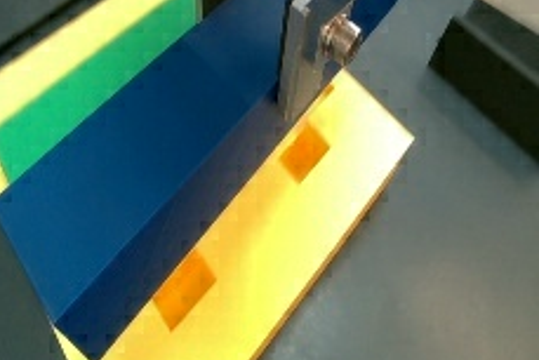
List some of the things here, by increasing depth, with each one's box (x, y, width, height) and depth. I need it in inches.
orange square: [153, 249, 64, 80]; 8.3 in
orange square: [280, 125, 50, 56]; 9.8 in
black block: [431, 0, 108, 162]; 12.1 in

